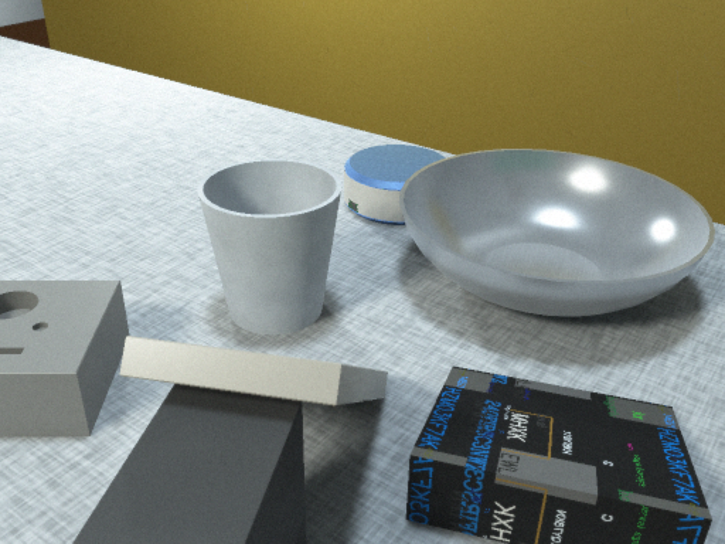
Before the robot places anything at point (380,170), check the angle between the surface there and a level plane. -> 0°
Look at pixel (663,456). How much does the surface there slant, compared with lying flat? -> 18°
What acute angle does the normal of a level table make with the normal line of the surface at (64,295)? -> 0°
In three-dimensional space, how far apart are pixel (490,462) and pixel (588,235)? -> 27.8 centimeters
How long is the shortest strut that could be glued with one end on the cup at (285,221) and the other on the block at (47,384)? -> 5.4 centimeters
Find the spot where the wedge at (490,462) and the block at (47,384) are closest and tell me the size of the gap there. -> 16.0 centimeters
